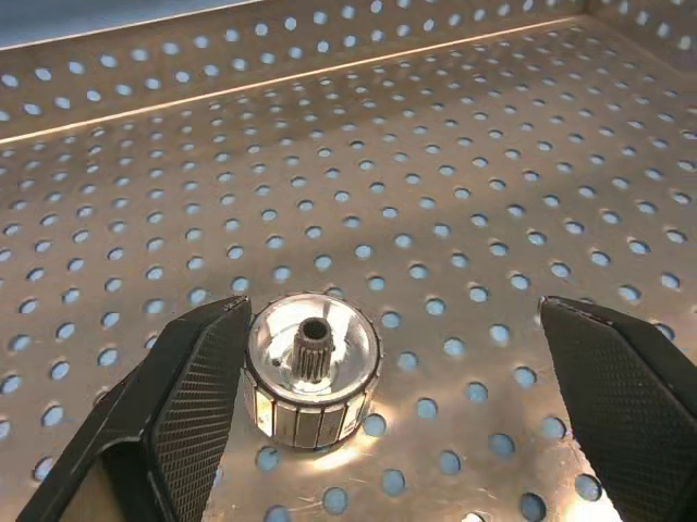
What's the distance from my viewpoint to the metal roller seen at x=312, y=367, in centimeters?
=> 10.5 cm
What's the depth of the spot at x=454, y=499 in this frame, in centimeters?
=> 11.5 cm
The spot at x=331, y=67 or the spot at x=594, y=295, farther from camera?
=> the spot at x=331, y=67
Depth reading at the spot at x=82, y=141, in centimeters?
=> 22.5 cm
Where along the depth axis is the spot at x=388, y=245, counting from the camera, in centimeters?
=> 17.0 cm
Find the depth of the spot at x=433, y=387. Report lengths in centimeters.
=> 13.4 cm
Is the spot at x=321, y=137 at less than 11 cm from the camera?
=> no
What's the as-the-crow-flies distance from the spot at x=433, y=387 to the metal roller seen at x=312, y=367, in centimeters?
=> 4.8 cm
